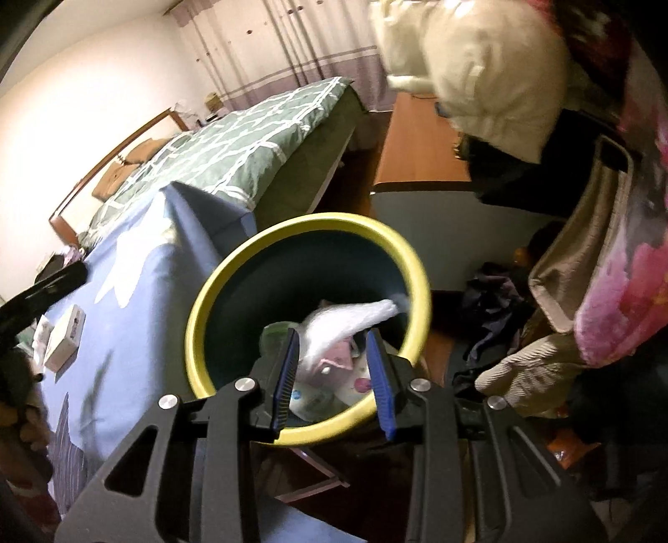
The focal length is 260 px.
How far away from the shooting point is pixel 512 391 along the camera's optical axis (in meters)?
0.285

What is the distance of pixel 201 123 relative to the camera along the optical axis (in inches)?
102.78

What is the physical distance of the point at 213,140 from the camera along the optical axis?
1438 mm

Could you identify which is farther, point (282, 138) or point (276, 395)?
point (282, 138)

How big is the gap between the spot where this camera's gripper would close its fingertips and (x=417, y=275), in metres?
0.100

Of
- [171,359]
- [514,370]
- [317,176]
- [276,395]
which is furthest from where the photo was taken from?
[317,176]

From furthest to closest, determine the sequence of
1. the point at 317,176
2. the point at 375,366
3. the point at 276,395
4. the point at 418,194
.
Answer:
the point at 317,176
the point at 418,194
the point at 375,366
the point at 276,395

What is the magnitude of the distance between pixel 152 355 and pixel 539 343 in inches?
15.83

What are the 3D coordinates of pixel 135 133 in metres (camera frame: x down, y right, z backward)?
(-1.510, -2.111, -1.834)

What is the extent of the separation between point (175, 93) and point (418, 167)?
3358 mm

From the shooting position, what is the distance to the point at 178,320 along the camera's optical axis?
0.227 m

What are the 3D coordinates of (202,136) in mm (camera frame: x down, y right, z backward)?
(-1154, -1083, -1733)

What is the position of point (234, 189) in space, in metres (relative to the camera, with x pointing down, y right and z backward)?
(-0.261, -0.302, -0.728)

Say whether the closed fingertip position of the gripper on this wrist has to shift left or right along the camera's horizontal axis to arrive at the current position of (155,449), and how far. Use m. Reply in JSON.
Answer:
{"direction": "left", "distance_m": 0.047}

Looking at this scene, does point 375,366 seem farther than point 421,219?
No

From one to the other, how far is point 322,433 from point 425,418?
10.5 cm

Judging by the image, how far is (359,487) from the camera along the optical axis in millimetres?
574

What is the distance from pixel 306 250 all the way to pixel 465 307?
50.7 cm

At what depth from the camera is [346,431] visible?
0.140 metres

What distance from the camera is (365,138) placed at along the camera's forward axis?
1980 millimetres

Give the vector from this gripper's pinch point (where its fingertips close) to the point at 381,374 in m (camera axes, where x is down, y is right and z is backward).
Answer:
(0.000, 0.017, 0.042)

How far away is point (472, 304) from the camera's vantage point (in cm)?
58.8

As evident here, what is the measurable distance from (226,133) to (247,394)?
1765mm

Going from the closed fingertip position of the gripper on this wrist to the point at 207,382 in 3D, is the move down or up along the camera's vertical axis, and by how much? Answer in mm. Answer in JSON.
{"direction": "down", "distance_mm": 60}

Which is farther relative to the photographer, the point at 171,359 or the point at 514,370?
the point at 514,370

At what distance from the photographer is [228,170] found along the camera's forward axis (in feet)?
2.707

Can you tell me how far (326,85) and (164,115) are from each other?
2.101 m
